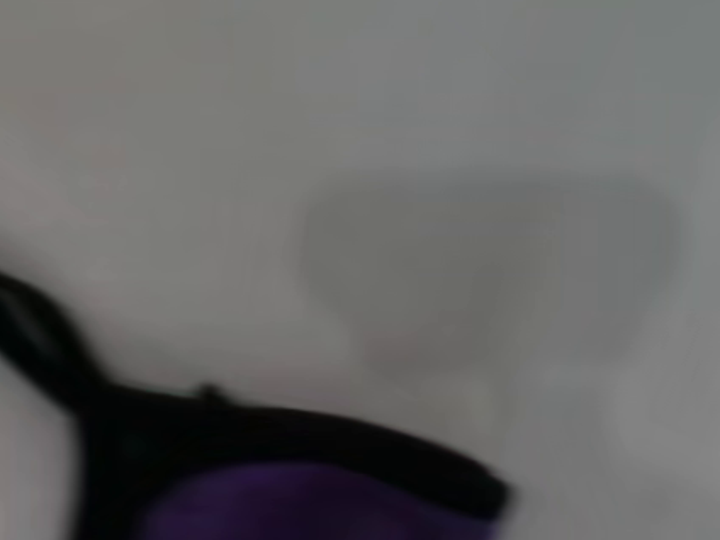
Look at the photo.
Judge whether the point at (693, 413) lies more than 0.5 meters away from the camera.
No

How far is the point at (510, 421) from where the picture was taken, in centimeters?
I'd estimate 31.7 centimeters.

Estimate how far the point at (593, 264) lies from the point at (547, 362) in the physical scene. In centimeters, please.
3.7 centimeters or so.

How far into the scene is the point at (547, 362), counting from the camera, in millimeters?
Depth: 325 millimeters.

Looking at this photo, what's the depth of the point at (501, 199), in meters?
Approximately 0.326 meters.

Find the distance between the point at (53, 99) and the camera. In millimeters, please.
It's about 274 millimeters away.

